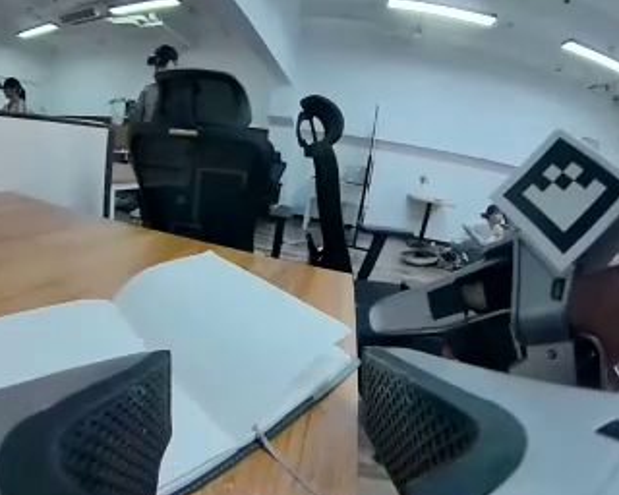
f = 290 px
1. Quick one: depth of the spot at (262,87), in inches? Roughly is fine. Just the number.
160
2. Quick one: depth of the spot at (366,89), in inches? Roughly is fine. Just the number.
156
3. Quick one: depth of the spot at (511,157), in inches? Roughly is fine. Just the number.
160
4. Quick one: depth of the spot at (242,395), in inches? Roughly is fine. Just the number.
8
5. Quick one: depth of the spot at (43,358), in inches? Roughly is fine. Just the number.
7
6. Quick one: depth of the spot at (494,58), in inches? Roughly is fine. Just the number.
144
